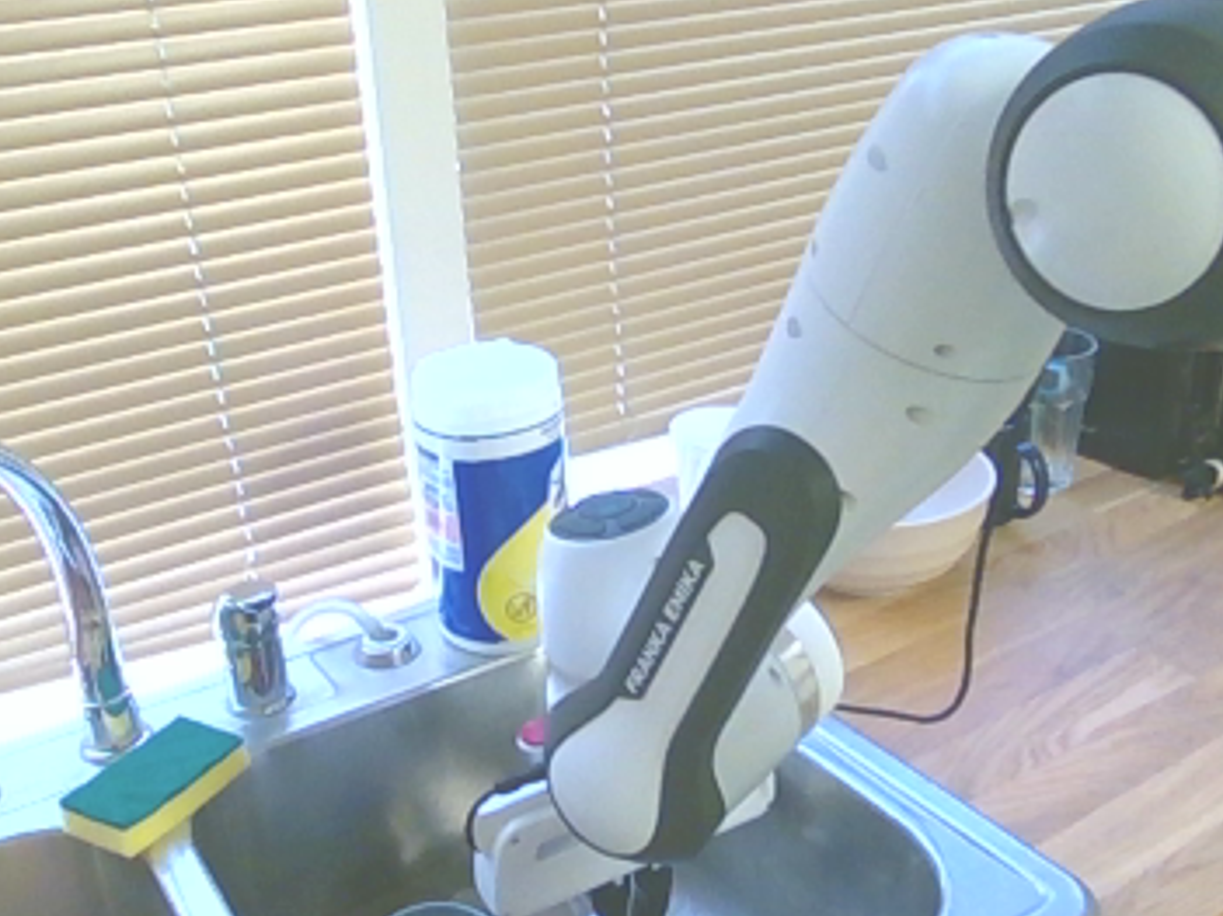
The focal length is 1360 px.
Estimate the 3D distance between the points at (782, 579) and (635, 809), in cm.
14.8
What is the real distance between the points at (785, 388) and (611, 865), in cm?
39.9
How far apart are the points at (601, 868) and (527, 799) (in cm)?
7.3
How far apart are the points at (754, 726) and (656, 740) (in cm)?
6.7
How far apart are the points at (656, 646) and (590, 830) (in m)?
0.113
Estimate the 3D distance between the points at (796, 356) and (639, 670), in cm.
16.2
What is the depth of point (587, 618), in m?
0.742
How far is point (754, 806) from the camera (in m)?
0.880
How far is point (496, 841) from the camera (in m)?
0.795
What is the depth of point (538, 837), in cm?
80.5
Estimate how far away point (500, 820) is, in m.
0.800
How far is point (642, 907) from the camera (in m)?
0.880
